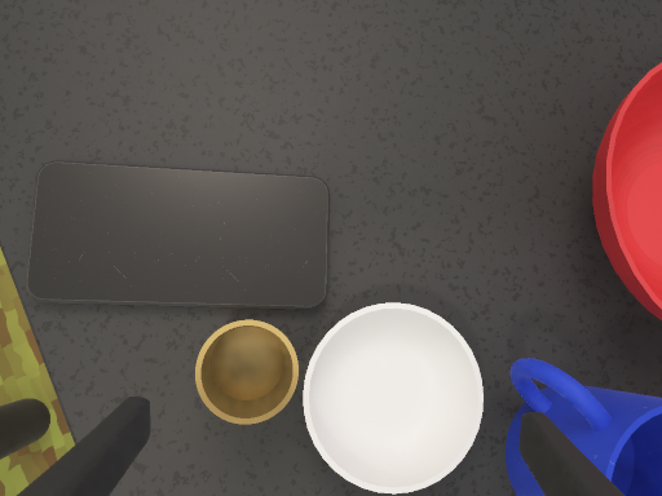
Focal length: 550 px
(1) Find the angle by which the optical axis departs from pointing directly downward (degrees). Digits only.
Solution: 12
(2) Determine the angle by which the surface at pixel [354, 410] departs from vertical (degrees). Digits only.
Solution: 90
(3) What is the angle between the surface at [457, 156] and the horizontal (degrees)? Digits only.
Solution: 0
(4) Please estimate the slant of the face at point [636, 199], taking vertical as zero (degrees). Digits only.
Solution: 90
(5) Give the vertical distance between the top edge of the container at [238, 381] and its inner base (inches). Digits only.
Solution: 2.5
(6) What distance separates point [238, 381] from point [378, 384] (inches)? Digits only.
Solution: 3.1
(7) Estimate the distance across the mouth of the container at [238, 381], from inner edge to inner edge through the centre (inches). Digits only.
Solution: 1.6
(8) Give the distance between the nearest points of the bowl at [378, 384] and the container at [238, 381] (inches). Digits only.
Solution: 0.3
